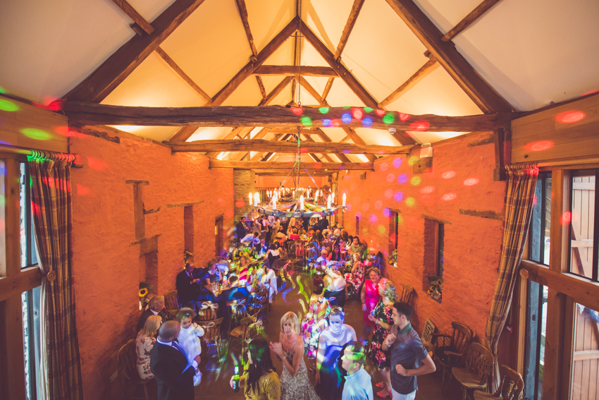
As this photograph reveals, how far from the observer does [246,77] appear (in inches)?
222

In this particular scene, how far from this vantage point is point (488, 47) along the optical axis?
9.16 ft

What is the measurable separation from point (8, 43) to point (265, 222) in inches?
355

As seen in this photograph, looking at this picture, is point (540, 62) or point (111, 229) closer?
point (540, 62)

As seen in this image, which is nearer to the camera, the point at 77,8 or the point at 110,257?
the point at 77,8

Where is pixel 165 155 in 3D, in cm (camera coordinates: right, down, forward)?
(-306, -102, 548)

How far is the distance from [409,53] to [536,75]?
1612mm

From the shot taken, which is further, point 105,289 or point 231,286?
point 231,286

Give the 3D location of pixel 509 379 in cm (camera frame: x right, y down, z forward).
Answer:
(268, 229, 306)

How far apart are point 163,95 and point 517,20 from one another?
15.8ft

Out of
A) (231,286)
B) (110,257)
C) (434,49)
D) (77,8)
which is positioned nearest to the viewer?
(77,8)

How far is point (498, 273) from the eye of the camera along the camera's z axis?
3232 millimetres

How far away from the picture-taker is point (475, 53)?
2.96 m

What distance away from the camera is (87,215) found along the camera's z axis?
333cm

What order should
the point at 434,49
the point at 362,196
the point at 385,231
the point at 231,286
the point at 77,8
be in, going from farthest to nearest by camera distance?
the point at 362,196 > the point at 385,231 > the point at 231,286 > the point at 434,49 > the point at 77,8

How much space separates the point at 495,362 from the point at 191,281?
5.64m

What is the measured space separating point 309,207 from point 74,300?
3164mm

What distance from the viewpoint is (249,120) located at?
132 inches

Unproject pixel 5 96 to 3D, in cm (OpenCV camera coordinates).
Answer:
(-290, -102, 236)

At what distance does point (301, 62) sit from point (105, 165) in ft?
17.7

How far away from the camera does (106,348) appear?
3.59 m

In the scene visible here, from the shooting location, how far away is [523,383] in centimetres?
304

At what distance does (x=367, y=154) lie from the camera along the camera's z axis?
8.20 m
